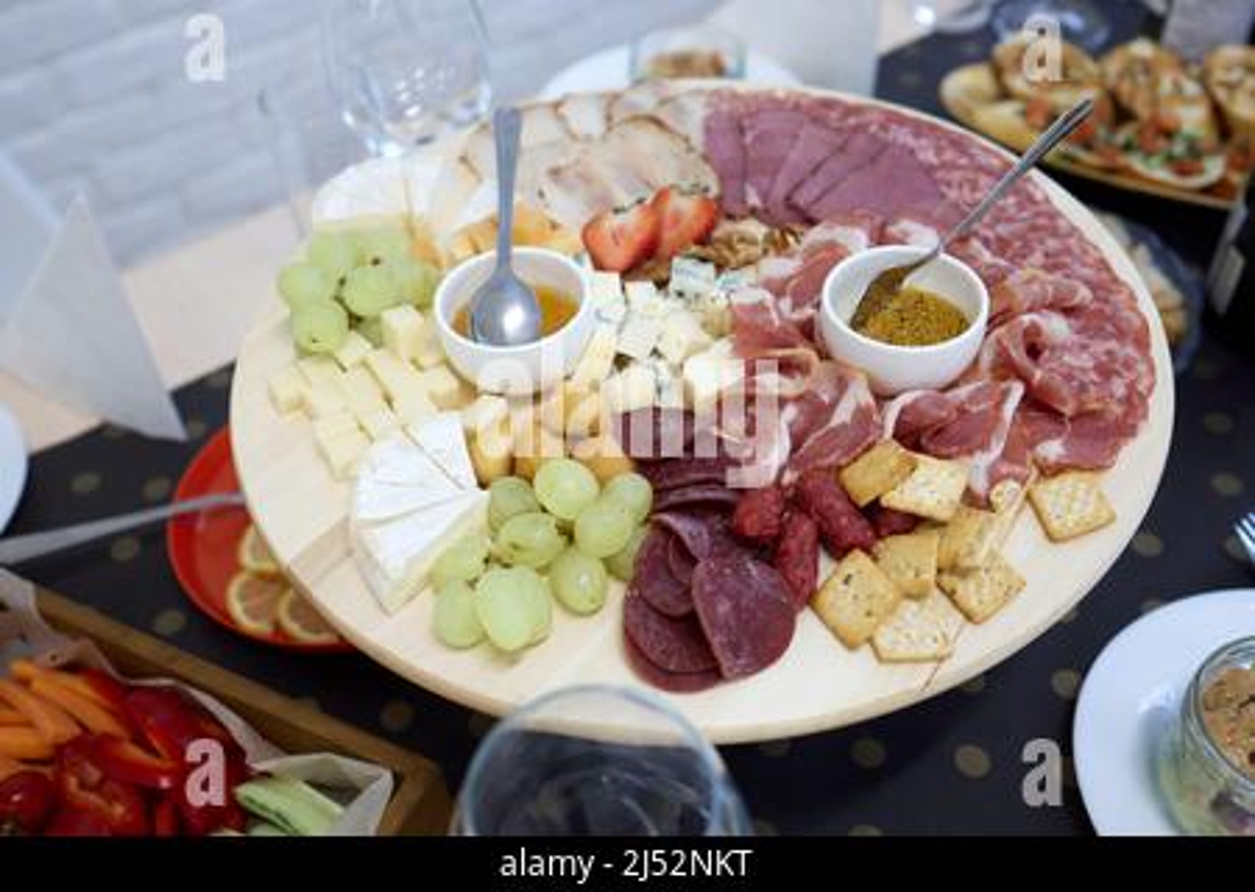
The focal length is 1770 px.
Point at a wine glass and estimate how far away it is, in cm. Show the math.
Position in the image: (598, 773)
Edges: (469, 770), (729, 779)
Apparent size = √((729 − 469)² + (779 − 770)²) = 260 px
True size ≈ 8.9 cm
Depth = focal length × true size ÷ apparent size = 1770 × 8.9 ÷ 260 = 60.6 cm
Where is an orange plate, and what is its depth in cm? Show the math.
Position in the image: (216, 542)
Edges: (191, 464), (252, 639)
Apparent size = √((252 − 191)² + (639 − 464)²) = 185 px
True size ≈ 9.3 cm
Depth = focal length × true size ÷ apparent size = 1770 × 9.3 ÷ 185 = 89.0 cm
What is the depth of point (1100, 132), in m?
1.047
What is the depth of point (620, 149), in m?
0.896
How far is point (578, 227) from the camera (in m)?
0.873
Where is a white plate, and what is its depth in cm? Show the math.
Position in the image: (623, 62)
Edges: (545, 85), (793, 73)
Apparent size = √((793 − 545)² + (85 − 73)²) = 248 px
True size ≈ 15.2 cm
Depth = focal length × true size ÷ apparent size = 1770 × 15.2 ÷ 248 = 108.5 cm
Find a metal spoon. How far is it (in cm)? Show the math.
Position in the image: (506, 288)
Edges: (506, 110), (506, 344)
Apparent size = 344 − 110 = 234 px
True size ≈ 10.5 cm
Depth = focal length × true size ÷ apparent size = 1770 × 10.5 ÷ 234 = 79.4 cm
